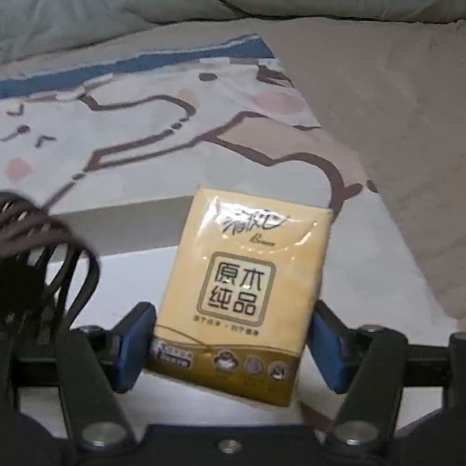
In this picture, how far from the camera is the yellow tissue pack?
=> Roughly 12.8 centimetres.
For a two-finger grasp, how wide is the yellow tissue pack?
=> Roughly 4.4 centimetres.
